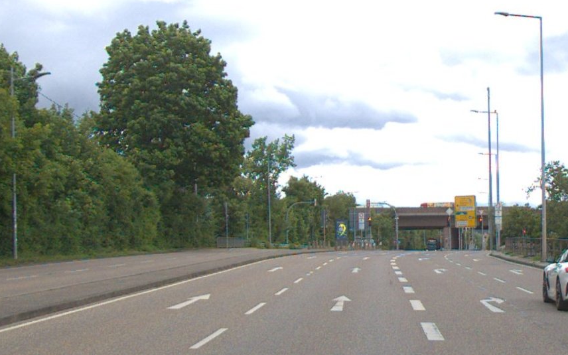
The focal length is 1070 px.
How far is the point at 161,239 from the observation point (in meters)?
79.2

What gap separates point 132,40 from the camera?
268 ft

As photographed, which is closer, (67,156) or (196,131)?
(67,156)

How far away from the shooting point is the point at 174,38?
7957cm

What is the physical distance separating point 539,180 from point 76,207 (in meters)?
24.9

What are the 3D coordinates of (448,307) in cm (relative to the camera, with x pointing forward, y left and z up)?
(2235, -345, -262)

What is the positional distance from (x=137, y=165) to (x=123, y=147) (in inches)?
74.2

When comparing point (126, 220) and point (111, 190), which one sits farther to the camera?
point (126, 220)

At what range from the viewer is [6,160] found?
4330 centimetres

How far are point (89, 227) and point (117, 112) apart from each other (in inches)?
888

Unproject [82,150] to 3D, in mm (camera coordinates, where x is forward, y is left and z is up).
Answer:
(62634, 11268, 1440)

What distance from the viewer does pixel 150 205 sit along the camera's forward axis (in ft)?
236

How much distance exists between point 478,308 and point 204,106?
5810cm

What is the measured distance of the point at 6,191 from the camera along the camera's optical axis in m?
46.8

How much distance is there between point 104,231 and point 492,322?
47.8m

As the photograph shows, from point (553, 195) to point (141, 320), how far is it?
41312mm

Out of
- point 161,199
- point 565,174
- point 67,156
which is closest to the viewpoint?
point 67,156

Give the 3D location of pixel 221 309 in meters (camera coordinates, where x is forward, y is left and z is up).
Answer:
(21.69, 1.23, -2.52)

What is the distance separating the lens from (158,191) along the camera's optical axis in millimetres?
76700

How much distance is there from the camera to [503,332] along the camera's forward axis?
54.4 ft

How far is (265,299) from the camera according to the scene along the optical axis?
2525 centimetres

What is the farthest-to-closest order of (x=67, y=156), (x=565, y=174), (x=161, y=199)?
(x=161, y=199)
(x=565, y=174)
(x=67, y=156)

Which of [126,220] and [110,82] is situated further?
[110,82]
